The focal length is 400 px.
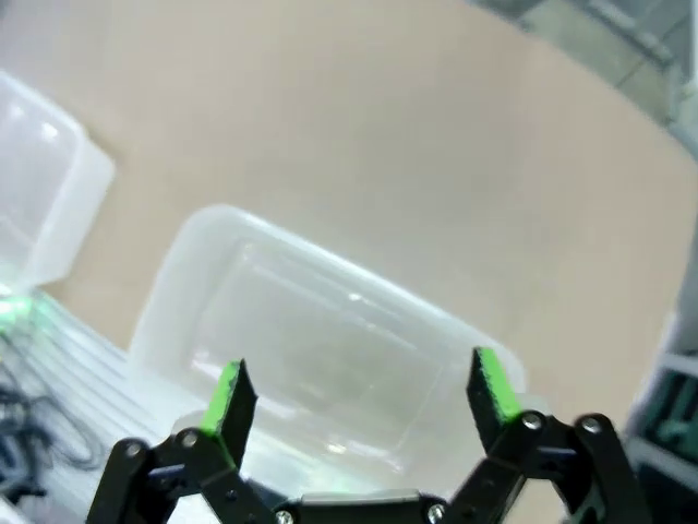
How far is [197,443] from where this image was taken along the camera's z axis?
0.311 ft

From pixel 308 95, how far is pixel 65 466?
0.773m

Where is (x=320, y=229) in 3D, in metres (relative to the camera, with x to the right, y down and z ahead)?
(-0.031, -0.042, 0.415)

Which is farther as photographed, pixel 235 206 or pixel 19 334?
pixel 19 334

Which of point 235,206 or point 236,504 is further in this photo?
point 235,206

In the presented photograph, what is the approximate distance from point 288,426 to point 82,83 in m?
0.529

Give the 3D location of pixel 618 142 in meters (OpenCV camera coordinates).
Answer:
(0.352, -0.167, 0.415)

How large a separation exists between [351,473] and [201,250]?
302 mm

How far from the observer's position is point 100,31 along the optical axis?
0.418 metres

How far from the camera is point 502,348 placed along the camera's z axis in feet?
1.345

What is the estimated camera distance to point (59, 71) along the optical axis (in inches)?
16.47

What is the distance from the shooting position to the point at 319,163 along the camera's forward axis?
0.416 meters

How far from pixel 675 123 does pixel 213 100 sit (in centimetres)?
200.2

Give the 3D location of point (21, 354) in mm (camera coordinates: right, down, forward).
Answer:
(-610, 157, 541)

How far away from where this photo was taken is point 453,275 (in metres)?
0.413

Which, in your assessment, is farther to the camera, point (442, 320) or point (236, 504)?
point (442, 320)

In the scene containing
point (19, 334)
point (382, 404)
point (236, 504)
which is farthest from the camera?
point (19, 334)

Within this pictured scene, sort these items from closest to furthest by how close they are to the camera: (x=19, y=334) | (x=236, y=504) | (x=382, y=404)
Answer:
(x=236, y=504)
(x=382, y=404)
(x=19, y=334)

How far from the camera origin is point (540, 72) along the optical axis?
418mm

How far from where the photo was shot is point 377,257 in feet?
1.359

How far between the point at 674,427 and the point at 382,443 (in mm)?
1435

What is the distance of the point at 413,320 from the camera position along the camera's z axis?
41.3 centimetres

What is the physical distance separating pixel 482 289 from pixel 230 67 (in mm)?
390
